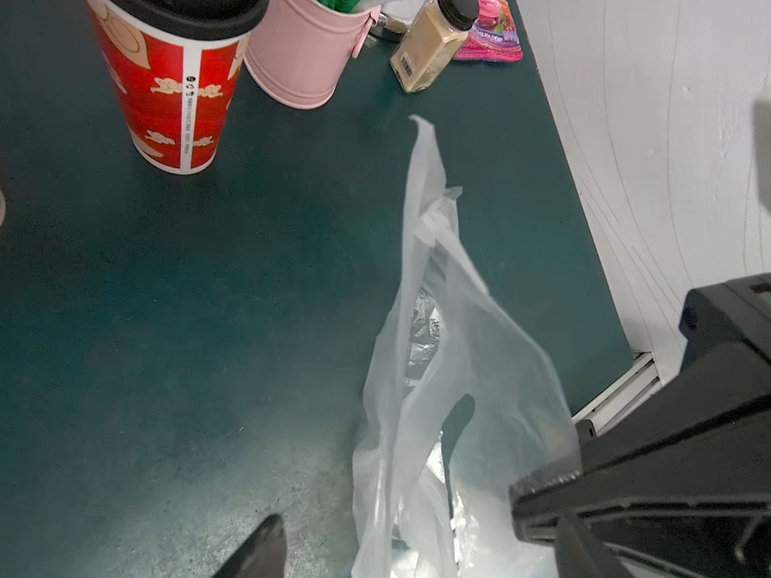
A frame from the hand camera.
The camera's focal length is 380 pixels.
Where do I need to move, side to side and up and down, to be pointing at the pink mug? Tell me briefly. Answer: Approximately 0.087 m left and 0.142 m up.
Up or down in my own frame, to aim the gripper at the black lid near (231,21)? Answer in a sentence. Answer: Go up.
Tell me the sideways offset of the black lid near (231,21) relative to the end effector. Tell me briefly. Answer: Should be 0.091 m left.
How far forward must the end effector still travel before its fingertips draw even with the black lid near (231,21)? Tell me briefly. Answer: 0.164 m forward.
